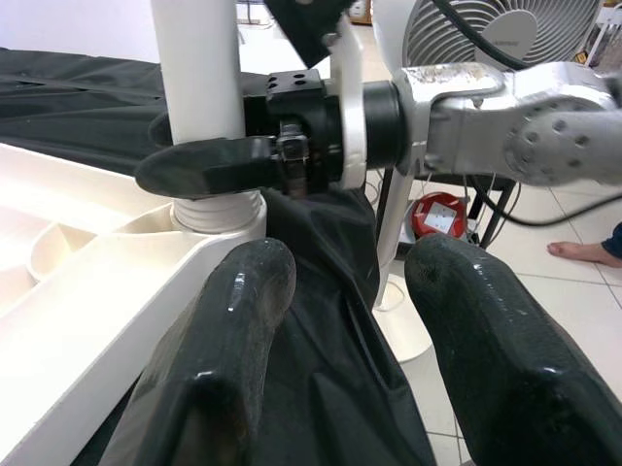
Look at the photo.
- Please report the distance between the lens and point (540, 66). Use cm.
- The estimated depth of point (540, 66) from the camera is 19.4 cm.
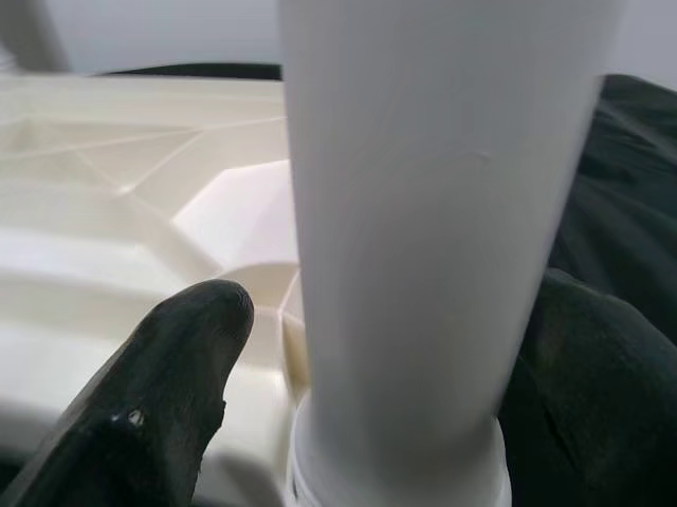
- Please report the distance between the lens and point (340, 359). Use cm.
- The estimated depth of point (340, 359) from the camera is 7.2 cm.
